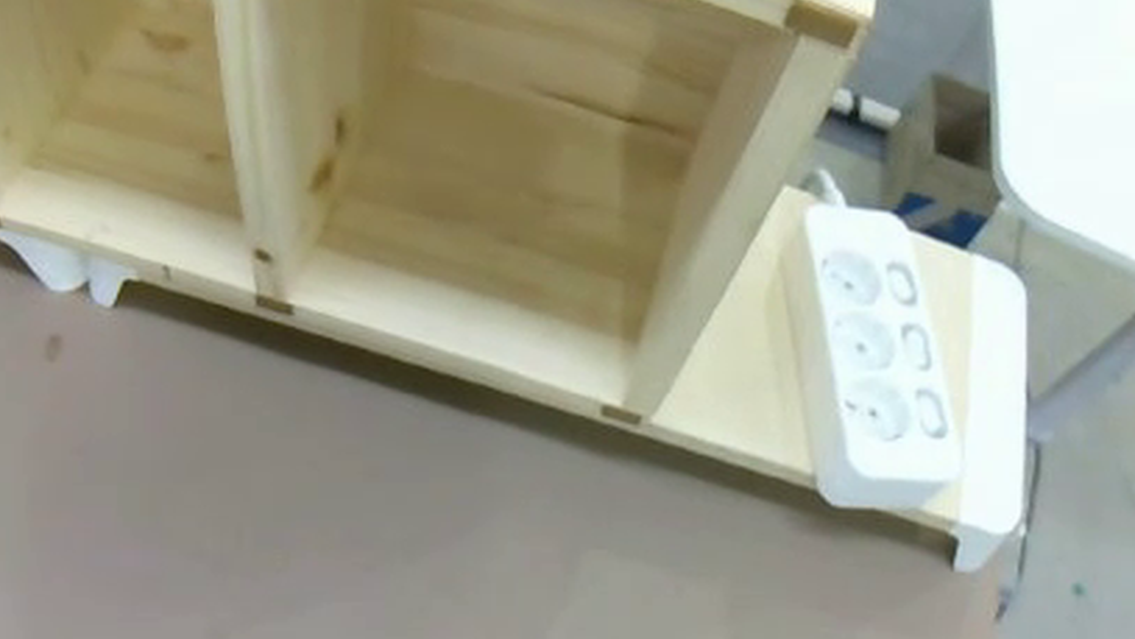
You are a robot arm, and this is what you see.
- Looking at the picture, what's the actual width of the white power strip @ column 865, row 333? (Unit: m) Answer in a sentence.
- The physical width of the white power strip @ column 865, row 333 comes out to 0.080 m.
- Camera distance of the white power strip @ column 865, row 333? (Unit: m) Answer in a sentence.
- Relative to the camera, the white power strip @ column 865, row 333 sits at a depth of 0.540 m.
